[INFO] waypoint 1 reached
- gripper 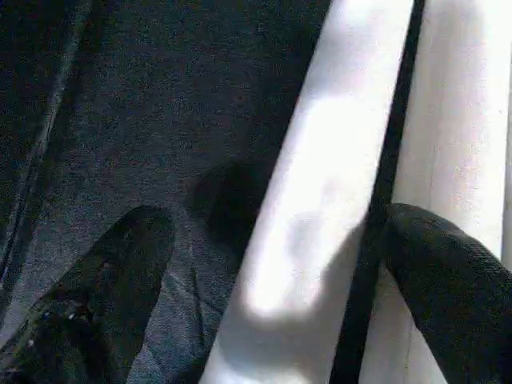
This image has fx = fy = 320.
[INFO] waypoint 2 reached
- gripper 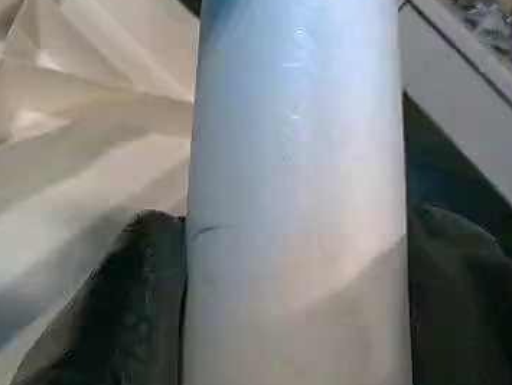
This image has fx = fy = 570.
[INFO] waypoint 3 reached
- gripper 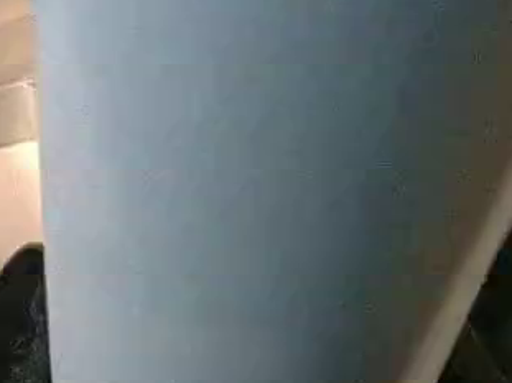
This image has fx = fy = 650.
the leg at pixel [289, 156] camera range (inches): 1.9
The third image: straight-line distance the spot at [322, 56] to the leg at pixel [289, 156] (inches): 0.3
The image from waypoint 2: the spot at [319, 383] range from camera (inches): 3.3
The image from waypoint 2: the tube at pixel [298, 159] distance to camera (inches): 3.7
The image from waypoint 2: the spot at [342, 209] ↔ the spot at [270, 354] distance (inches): 1.0
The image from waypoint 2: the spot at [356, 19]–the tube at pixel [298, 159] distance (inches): 1.2
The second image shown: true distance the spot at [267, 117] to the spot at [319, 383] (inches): 1.7
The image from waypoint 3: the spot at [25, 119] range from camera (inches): 13.6
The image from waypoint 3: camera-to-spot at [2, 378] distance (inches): 2.5
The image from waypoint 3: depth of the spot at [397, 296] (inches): 2.2
